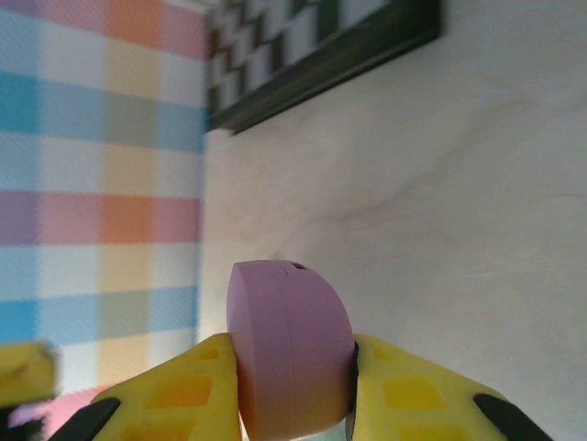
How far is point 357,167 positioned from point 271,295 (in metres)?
0.253

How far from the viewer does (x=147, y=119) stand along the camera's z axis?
0.644 metres

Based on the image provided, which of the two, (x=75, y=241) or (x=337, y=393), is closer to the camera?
(x=337, y=393)

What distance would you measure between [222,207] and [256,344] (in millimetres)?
513

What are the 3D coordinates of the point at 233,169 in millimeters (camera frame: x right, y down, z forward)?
(-83, -78, 538)

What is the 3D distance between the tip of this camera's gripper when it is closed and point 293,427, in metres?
0.020

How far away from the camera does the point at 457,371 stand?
238mm

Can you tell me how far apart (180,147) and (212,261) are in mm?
232

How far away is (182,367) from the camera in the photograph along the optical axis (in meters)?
0.073

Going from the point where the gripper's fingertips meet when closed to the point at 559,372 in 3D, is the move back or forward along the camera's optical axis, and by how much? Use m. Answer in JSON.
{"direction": "forward", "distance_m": 0.096}

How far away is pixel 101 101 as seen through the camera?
60.2 cm

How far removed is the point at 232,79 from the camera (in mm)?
448

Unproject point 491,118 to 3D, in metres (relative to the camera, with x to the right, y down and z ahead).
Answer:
(0.124, -0.064, 0.220)

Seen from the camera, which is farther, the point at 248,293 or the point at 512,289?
the point at 512,289

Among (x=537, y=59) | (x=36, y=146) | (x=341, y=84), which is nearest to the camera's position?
(x=537, y=59)

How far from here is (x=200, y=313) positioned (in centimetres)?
65.5

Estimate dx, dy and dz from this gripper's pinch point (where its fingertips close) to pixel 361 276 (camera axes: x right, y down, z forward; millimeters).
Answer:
(62, 12, 220)

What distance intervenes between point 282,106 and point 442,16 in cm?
19.6

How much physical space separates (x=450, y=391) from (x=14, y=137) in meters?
0.677

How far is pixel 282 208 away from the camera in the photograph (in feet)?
1.382

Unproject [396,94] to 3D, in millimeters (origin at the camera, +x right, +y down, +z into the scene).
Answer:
(85, -100, 282)

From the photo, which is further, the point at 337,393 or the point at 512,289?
the point at 512,289

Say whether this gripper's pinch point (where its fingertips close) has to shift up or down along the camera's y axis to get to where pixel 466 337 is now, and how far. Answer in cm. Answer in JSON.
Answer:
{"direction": "down", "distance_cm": 4.0}

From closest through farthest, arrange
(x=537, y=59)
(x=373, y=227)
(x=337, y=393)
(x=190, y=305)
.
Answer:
(x=337, y=393)
(x=537, y=59)
(x=373, y=227)
(x=190, y=305)

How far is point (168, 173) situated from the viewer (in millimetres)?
674

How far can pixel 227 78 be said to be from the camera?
18.17 inches
